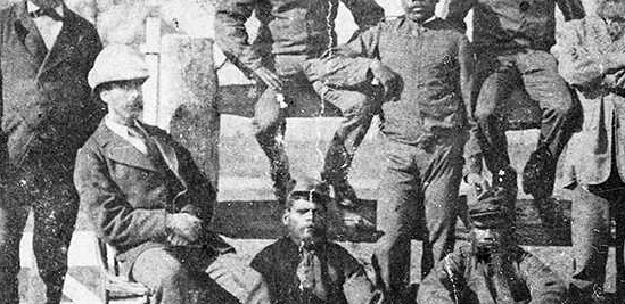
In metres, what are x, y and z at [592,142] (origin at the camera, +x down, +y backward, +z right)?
(-0.04, -4.63, 1.20)

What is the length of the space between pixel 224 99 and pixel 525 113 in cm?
131

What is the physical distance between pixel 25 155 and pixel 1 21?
23.1 inches

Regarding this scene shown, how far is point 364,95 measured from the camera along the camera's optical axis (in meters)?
4.63

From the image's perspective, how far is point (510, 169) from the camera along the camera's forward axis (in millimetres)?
4677

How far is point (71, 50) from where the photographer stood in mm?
4717

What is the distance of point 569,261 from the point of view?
4.75 m

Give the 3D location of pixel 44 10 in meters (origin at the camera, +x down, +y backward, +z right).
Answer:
(-0.60, -4.78, -1.14)

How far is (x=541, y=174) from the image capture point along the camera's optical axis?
4731 mm

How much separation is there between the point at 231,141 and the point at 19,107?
0.94m

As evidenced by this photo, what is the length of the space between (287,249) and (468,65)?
3.60ft

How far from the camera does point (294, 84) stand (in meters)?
4.78

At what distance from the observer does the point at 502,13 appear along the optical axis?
4826 millimetres

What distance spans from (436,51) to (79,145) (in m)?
1.56

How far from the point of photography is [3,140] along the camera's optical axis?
4.71 m

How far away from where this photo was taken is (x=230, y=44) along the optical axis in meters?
4.72

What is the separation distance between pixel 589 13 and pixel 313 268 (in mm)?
1719

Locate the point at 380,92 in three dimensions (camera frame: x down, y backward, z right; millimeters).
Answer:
(-250, -4641, 289)
